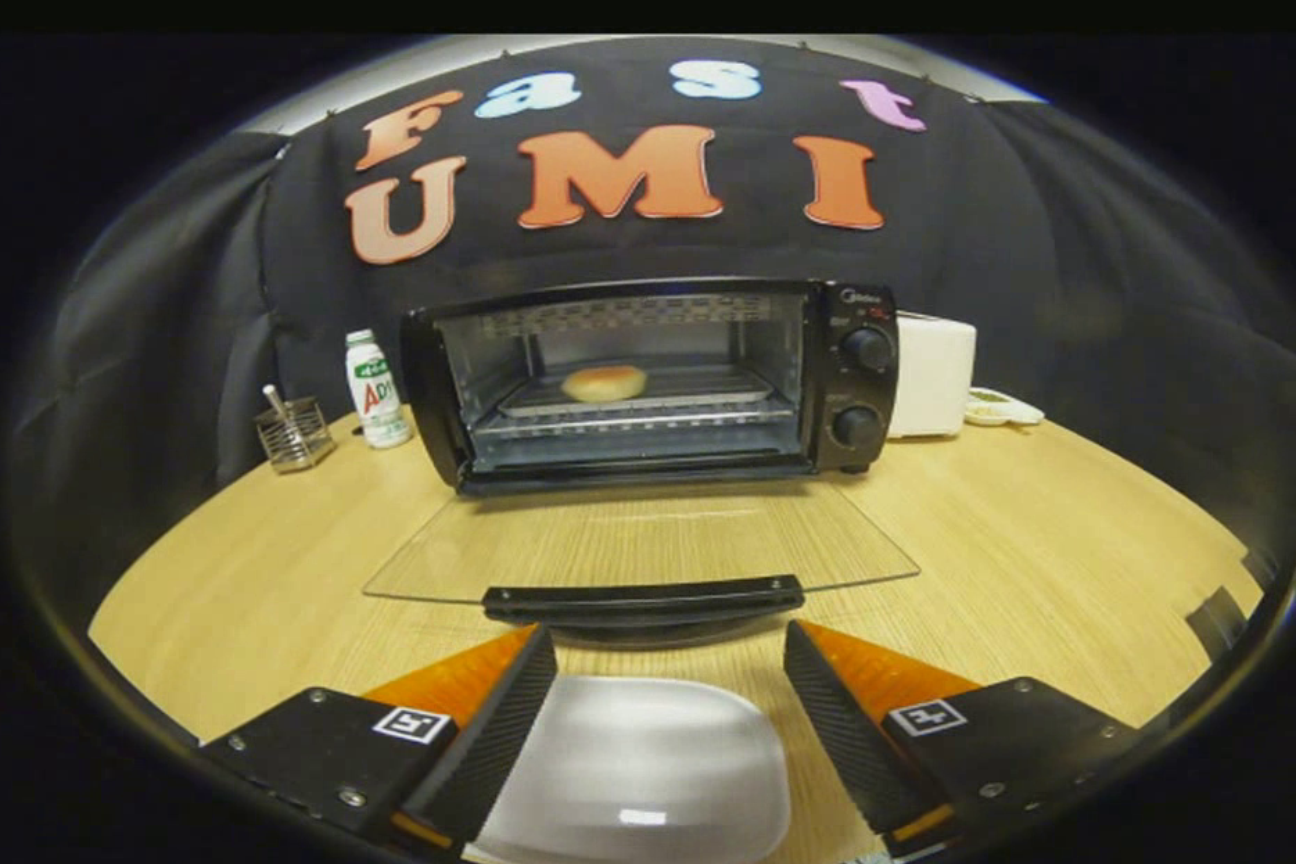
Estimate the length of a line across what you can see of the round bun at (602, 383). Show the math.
True span: about 7.4 cm
Opposite edges: (561, 387), (644, 380)
Span in pixels = sqrt((644 - 561)^2 + (387 - 380)^2) = 83 px
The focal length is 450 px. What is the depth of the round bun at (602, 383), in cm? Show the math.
Depth = focal length * true span / span in pixels = 450 * 7.4 / 83 = 40.1 cm
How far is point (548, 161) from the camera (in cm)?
59.6
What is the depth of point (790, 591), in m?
0.197
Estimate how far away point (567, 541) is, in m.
0.321
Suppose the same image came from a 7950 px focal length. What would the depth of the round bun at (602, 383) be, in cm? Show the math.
Depth = focal length * true span / span in pixels = 7950 * 7.4 / 83 = 708.8 cm
